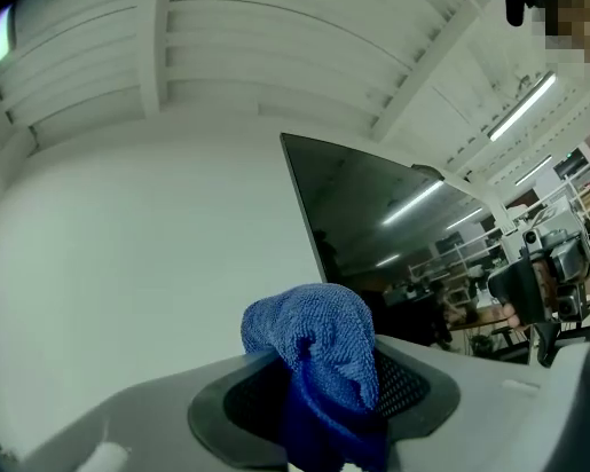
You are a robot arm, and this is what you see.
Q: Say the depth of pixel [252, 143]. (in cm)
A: 93.1
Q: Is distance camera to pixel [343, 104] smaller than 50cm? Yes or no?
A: no
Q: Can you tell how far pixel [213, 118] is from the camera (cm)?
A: 97.3
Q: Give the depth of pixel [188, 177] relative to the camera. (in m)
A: 0.725
